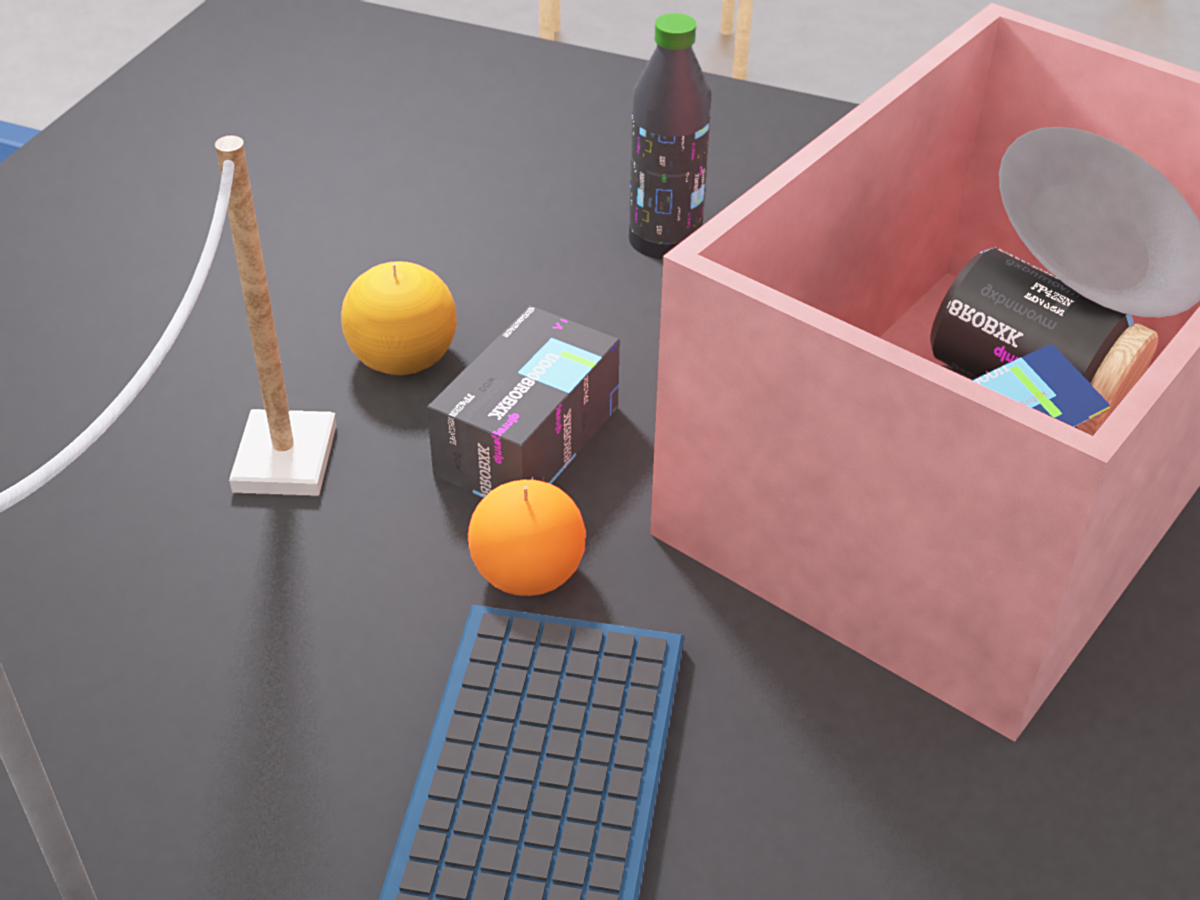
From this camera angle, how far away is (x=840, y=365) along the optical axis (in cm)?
79.7

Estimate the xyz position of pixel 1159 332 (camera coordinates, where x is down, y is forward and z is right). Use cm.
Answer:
(-8.4, 109.9, 40.2)

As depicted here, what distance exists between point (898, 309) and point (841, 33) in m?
2.393

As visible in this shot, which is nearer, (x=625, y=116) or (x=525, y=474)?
(x=525, y=474)

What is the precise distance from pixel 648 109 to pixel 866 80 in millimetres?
2229

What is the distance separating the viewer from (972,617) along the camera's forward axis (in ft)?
2.750

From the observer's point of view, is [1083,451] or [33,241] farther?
[33,241]

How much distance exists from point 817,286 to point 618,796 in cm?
36.4

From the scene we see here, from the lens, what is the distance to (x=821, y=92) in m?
3.183

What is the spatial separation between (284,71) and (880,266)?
63.5 cm

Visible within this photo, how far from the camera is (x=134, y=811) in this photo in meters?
0.832

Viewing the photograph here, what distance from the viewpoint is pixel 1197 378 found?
825 millimetres

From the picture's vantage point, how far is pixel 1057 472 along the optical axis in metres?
0.744

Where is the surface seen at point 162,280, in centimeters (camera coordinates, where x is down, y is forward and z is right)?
(-13.1, 117.9, -33.7)

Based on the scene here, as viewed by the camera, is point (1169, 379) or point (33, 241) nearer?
point (1169, 379)

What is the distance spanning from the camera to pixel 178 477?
40.20 inches

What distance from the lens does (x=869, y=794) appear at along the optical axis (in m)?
0.845

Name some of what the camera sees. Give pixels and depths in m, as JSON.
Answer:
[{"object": "bottle", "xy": [669, 141], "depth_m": 1.131}, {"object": "jar", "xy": [1034, 317], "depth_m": 0.889}]
